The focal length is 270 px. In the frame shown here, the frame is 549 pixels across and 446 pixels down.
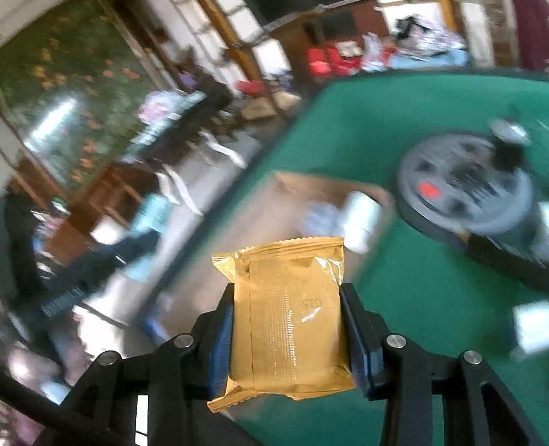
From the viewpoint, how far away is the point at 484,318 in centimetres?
17.8

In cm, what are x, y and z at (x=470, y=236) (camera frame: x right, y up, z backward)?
(20.3, -1.3, -22.1)

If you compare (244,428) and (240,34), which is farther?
(240,34)

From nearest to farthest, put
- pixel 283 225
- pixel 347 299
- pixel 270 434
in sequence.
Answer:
1. pixel 347 299
2. pixel 270 434
3. pixel 283 225

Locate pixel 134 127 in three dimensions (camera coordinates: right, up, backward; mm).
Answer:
(-1634, 1104, -2638)

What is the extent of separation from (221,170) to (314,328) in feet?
7.945

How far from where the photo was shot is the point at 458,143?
1.070ft

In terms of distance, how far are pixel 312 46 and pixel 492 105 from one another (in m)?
2.247

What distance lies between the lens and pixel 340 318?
0.095 metres

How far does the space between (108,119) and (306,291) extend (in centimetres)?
321.3

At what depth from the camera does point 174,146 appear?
158.0cm

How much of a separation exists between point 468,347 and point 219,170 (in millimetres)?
2431

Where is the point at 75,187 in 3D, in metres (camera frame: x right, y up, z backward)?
(-2.153, 0.385, -2.244)

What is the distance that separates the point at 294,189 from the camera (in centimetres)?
41.7

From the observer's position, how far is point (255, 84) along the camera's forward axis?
2.402 meters

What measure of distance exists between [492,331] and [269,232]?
0.320 metres

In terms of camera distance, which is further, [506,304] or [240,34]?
[240,34]

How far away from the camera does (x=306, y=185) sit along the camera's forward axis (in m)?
0.389

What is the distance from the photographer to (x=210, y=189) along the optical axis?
226.0 centimetres

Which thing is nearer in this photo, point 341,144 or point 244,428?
point 244,428

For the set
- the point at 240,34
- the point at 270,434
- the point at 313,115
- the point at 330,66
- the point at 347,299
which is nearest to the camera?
the point at 347,299

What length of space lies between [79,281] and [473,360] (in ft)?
0.656

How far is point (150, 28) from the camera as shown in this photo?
96.17 inches
